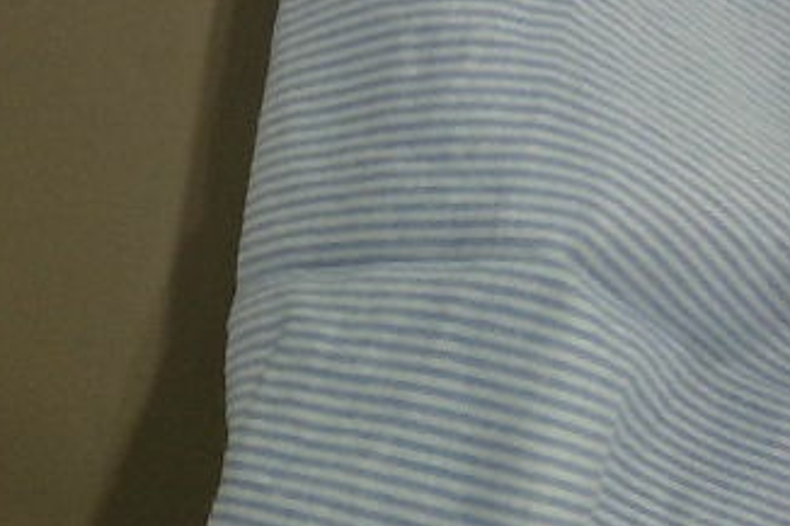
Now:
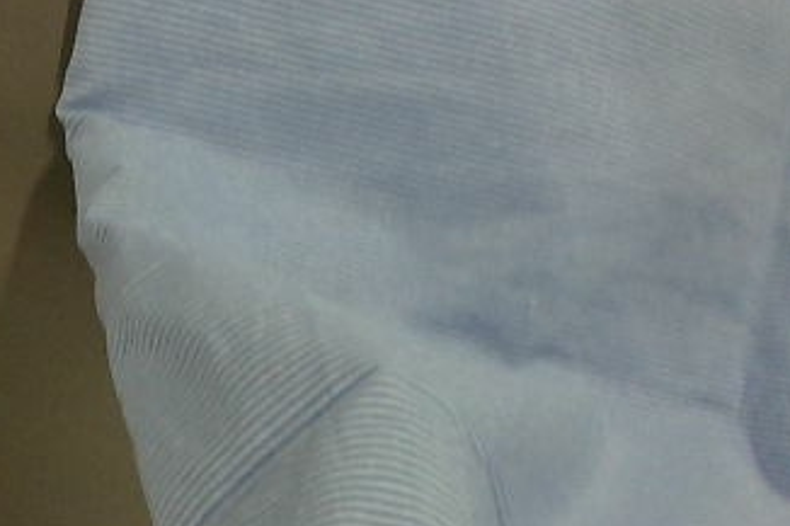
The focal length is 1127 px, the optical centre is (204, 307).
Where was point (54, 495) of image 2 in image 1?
out of view
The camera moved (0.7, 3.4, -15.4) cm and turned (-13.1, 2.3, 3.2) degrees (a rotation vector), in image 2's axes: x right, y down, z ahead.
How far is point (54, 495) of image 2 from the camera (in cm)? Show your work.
Match in image 1: out of view, so can't triangulate
Depth by eye ~ 35.8 cm
